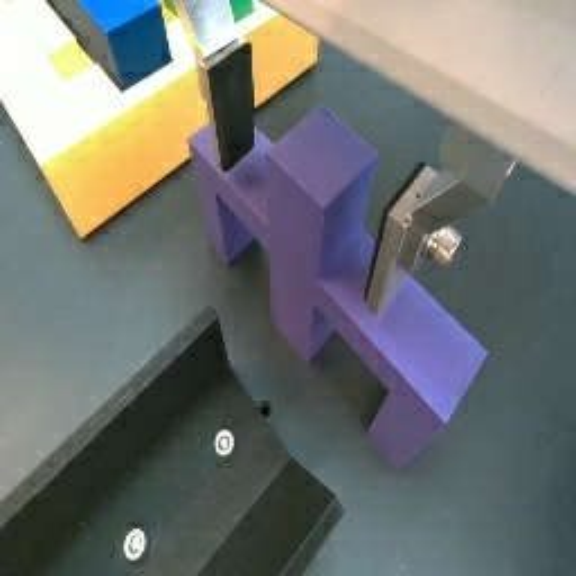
From the camera, how far is the spot at pixel (484, 466) (mm)? No need to be exact.

approx. 180 millimeters

Give a pixel on a yellow board, and its distance along the optical axis in mm. Not visible? Then just say "n/a".

(127, 147), 227 millimeters

Where in the image can you see a black fixture? Not visible? Then just say "n/a".

(158, 484)

